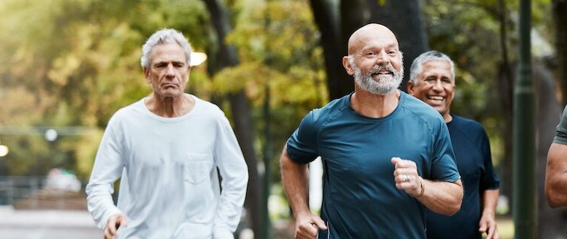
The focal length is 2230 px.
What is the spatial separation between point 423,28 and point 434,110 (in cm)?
1404

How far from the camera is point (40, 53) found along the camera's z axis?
62.1 metres

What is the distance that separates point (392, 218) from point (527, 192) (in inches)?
348

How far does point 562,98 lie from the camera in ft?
60.3

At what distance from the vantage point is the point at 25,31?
59335 mm

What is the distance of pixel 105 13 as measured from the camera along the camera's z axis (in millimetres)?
55659

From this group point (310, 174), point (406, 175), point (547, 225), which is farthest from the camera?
point (310, 174)

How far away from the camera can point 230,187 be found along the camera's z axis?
11.0m

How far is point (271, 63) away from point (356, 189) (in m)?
36.5

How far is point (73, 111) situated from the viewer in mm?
75725

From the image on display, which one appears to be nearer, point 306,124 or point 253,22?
point 306,124

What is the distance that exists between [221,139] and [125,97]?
145ft

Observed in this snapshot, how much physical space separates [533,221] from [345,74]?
9673mm

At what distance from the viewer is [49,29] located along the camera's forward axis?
59.6 meters

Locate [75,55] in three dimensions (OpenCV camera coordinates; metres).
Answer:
(-6.13, -1.88, 66.12)

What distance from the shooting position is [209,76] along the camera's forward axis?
182ft

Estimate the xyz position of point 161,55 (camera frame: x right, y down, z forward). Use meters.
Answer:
(-0.58, -0.31, 10.72)

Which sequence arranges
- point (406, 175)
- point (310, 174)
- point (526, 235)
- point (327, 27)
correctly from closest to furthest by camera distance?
point (406, 175), point (526, 235), point (327, 27), point (310, 174)

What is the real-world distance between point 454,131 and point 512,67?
1290 inches

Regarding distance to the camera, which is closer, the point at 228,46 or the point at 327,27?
the point at 327,27

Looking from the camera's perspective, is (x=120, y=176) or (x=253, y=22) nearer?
(x=120, y=176)

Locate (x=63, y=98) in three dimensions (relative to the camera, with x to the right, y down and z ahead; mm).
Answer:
(-7149, -681, 72875)

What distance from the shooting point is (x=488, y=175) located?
11.2 metres
